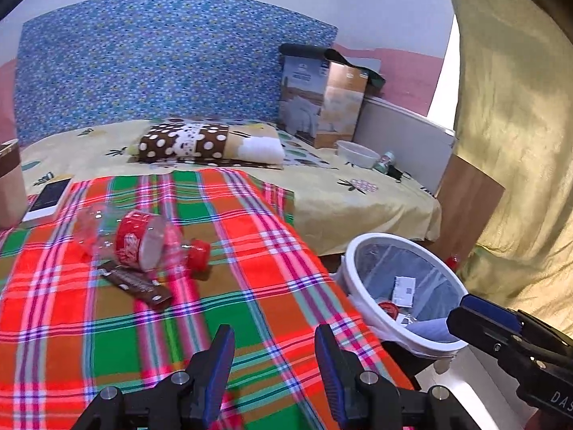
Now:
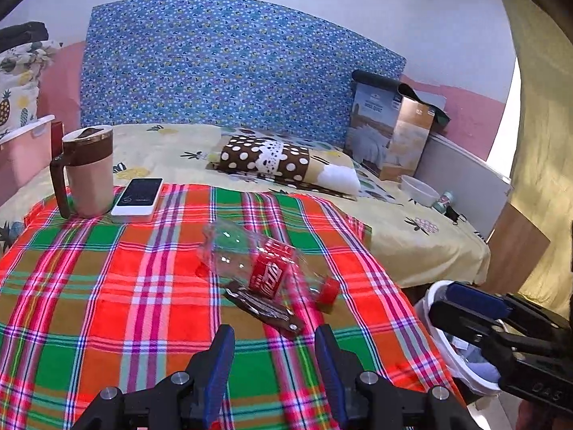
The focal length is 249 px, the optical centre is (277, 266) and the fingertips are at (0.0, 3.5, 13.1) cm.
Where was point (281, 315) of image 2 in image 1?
[148, 288]
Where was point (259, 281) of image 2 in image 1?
[123, 255]
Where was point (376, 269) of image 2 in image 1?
[275, 227]
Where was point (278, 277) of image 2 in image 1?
[137, 247]
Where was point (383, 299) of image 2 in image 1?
[278, 259]
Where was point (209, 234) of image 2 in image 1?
[94, 220]
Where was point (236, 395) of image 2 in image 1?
[99, 373]
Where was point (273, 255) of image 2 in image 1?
[131, 226]
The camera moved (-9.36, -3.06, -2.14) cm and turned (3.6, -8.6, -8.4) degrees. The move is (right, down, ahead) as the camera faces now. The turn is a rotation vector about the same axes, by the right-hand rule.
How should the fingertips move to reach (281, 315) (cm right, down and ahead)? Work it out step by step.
In image 1: (148, 288)
Lens distortion: too large to triangulate
Depth ≈ 23.9 cm
Right of the camera = (x − centre x) × depth ÷ focal length = (281 − 277) × 23.9 ÷ 249 = 0.4 cm
Down from the camera = (y − centre y) × depth ÷ focal length = (315 − 266) × 23.9 ÷ 249 = 4.7 cm
From the fingertips = (right, down, depth) − fingertips = (0.4, 4.7, 23.9) − (0.0, 3.5, 13.1) = (0.4, 1.2, 10.8) cm
Between the fingers? no
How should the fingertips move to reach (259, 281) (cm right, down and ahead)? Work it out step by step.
In image 1: (123, 255)
Lens distortion: too large to triangulate
Depth ≈ 24.2 cm
Right of the camera = (x − centre x) × depth ÷ focal length = (259 − 277) × 24.2 ÷ 249 = -1.7 cm
Down from the camera = (y − centre y) × depth ÷ focal length = (281 − 266) × 24.2 ÷ 249 = 1.5 cm
From the fingertips = (right, down, depth) − fingertips = (-1.7, 1.5, 24.2) − (0.0, 3.5, 13.1) = (-1.7, -2.0, 11.1) cm
Between the fingers? no
